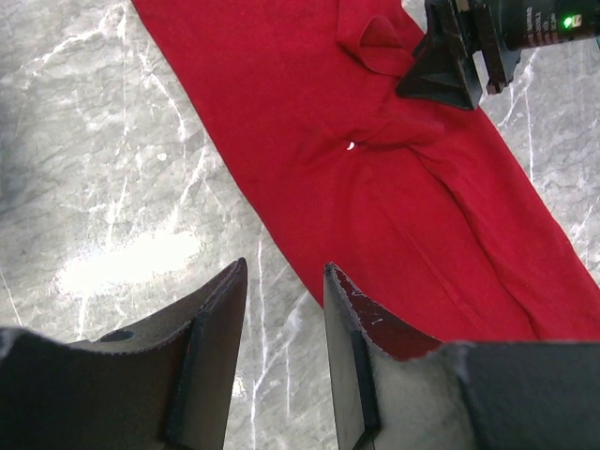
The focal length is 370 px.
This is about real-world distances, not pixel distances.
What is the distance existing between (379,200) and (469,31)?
150mm

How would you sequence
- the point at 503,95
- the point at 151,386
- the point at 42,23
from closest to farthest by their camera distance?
1. the point at 151,386
2. the point at 42,23
3. the point at 503,95

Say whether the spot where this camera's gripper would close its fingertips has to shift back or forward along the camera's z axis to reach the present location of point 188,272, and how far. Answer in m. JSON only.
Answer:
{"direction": "forward", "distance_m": 0.157}

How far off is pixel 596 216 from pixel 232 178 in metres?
0.409

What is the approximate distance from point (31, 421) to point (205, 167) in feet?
0.973

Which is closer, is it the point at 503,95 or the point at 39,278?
the point at 39,278

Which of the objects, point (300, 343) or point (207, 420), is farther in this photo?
point (300, 343)

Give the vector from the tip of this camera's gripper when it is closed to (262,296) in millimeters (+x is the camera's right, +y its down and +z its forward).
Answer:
(-26, 42, 168)

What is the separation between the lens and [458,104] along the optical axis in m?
0.306

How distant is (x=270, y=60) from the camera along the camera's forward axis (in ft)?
1.092

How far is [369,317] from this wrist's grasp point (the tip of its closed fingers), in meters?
0.064

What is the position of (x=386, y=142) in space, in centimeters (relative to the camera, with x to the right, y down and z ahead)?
(8.4, -8.1, 34.8)

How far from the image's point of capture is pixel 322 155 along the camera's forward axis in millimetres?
330

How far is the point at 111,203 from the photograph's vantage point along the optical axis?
0.298m

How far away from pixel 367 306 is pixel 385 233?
25.2 cm

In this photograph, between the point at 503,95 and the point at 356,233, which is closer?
the point at 356,233

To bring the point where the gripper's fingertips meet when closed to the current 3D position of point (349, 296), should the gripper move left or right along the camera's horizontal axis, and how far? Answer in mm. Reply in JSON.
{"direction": "right", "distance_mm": 20}

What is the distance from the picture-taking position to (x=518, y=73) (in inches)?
16.12

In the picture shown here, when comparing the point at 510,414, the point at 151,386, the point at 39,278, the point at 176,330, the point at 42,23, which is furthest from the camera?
the point at 42,23

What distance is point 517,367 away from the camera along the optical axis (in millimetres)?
32

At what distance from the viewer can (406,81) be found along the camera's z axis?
1.073ft

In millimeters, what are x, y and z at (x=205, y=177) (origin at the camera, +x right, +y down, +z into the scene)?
(-80, -43, 318)

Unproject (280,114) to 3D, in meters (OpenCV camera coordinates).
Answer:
(-0.016, -0.100, 0.327)

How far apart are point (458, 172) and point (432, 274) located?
0.105 m

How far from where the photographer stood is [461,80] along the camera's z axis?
0.276m

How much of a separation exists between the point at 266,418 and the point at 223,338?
0.241m

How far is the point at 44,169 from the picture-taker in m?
0.289
